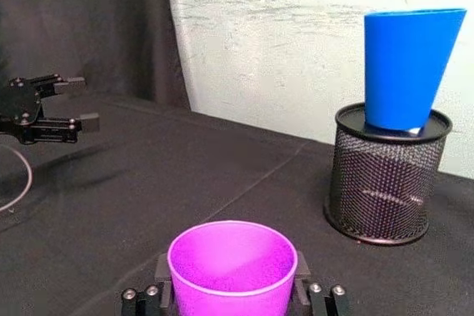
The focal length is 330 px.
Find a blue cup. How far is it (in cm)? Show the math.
Position in the image: (408, 43)
Edges: (415, 11), (416, 128)
Apparent size = sqrt((416 - 415)**2 + (128 - 11)**2) = 117 px
Physical size ~ 8.3 cm
Depth = focal length * physical size / apparent size = 330 * 8.3 / 117 = 23.4 cm
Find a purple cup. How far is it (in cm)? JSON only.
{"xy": [232, 267], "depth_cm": 16.9}
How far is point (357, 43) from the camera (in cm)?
63.4
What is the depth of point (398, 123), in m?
0.243
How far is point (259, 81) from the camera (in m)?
0.845
